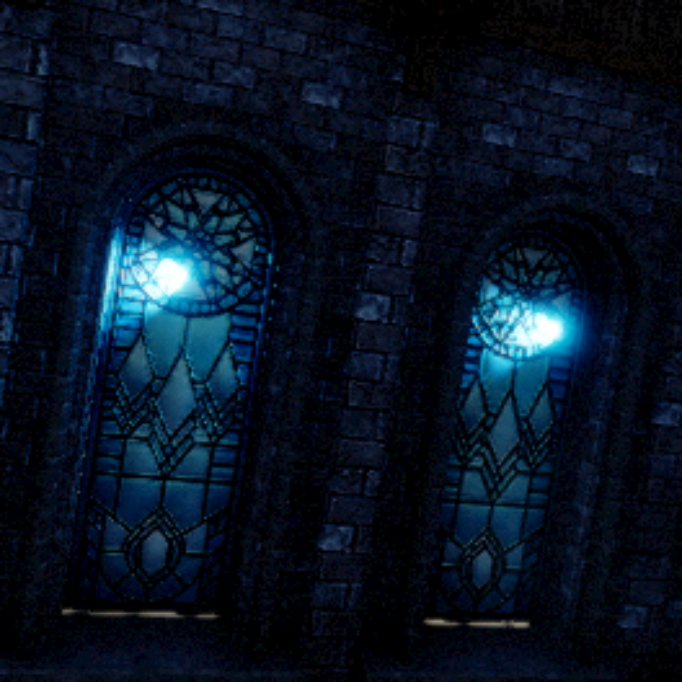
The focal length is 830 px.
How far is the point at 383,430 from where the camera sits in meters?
6.93

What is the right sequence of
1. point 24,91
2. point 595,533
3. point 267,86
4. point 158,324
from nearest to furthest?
point 24,91 < point 267,86 < point 158,324 < point 595,533

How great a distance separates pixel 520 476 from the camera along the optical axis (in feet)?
25.7

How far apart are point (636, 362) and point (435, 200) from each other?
231 cm

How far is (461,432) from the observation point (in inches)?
300

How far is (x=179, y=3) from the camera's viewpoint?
20.3 feet

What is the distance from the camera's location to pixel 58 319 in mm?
6269

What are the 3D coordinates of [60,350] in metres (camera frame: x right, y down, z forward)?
(-2.01, 0.05, 6.07)

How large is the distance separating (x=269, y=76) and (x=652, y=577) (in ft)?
18.7

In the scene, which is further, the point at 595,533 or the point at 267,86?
the point at 595,533

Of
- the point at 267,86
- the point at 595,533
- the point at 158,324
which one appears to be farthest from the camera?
the point at 595,533

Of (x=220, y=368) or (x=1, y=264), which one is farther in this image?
(x=220, y=368)

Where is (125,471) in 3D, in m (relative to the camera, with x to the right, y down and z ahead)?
(-1.75, 1.05, 6.92)

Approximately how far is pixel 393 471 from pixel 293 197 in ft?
8.08

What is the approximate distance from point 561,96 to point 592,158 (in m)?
0.61

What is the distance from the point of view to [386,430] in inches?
273

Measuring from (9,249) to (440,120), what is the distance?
351 centimetres

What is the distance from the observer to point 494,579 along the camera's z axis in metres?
7.88

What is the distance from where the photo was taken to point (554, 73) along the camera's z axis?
22.9 ft

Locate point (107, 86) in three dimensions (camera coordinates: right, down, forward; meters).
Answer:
(-1.72, -1.90, 6.14)

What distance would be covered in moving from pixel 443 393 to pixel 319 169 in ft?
6.88

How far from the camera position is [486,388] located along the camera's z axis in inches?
300

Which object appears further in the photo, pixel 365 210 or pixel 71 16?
pixel 365 210
